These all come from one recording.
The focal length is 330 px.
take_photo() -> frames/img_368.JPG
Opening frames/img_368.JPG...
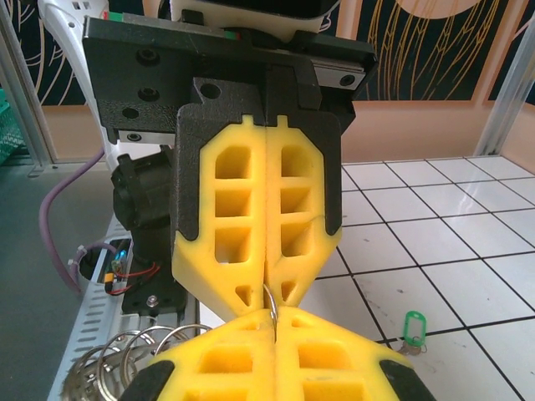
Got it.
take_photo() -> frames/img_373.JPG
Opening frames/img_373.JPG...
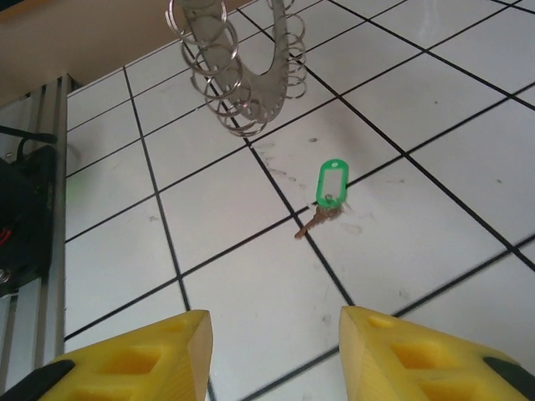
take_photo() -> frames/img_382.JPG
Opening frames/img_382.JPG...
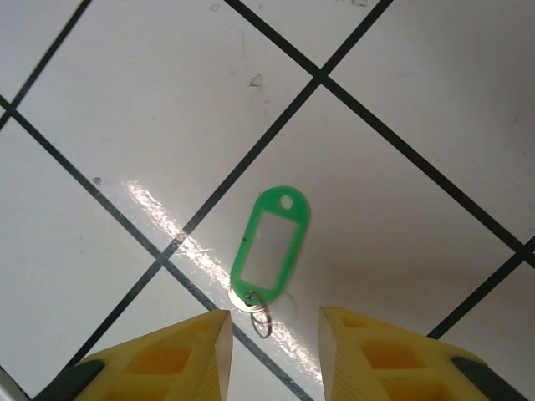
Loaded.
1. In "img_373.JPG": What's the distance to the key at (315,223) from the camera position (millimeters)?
245 mm.
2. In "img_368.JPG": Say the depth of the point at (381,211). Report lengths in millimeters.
558 mm.
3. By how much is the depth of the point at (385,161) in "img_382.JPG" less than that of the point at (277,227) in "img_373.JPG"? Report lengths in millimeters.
128 mm.
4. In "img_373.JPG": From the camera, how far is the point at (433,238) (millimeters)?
214 mm.
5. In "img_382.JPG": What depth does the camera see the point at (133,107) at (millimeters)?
141 mm.
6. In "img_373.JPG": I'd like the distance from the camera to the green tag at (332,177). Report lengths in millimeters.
265 mm.
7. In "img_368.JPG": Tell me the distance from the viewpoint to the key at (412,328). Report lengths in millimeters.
370 mm.
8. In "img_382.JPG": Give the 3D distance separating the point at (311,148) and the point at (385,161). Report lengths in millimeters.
29 mm.
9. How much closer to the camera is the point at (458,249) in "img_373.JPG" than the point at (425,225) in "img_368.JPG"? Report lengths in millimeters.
329 mm.
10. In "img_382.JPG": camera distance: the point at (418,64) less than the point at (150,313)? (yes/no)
Yes.
